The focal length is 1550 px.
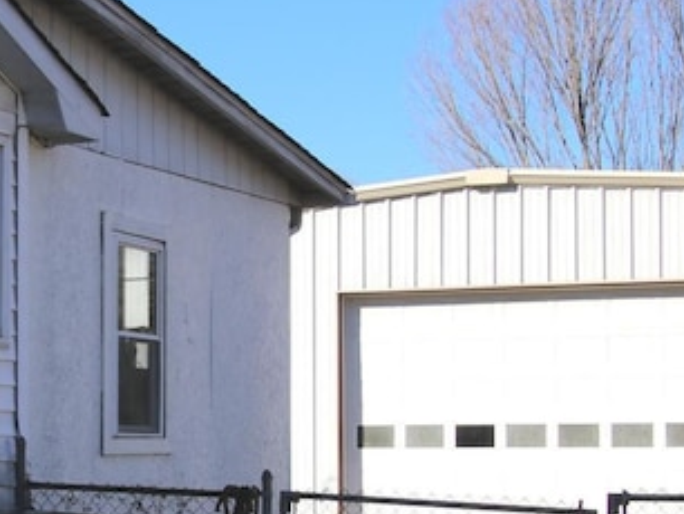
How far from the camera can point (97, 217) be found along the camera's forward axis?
33.2ft

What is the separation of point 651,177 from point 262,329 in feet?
21.8

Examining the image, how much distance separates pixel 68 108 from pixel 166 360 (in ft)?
7.82

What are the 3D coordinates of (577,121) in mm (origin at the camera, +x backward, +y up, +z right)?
(-34418, 2949, 5159)

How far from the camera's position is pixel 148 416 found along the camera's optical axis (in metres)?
10.7

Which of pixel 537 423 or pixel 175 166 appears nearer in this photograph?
pixel 175 166

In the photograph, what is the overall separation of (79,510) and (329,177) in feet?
13.4

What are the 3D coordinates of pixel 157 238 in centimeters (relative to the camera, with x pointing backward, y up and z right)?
(-1078, 13, -128)

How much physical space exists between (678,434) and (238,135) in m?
7.48

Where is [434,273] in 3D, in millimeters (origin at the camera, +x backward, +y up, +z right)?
(-18009, -197, 1070)

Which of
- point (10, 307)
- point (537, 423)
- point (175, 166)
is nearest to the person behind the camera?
point (10, 307)

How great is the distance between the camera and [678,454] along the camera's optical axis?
56.0ft

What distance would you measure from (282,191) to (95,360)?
10.0 ft

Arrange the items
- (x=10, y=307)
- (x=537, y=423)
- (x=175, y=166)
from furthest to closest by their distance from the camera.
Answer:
1. (x=537, y=423)
2. (x=175, y=166)
3. (x=10, y=307)

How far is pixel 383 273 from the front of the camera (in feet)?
60.1

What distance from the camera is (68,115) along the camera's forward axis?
907 centimetres

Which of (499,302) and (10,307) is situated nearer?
(10,307)

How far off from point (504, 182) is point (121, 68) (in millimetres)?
7927

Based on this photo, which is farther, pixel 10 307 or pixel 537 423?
pixel 537 423

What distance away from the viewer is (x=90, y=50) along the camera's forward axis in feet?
34.1

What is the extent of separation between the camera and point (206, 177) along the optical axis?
11473 mm

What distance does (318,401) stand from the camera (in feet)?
60.4

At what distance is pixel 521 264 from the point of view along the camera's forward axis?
695 inches
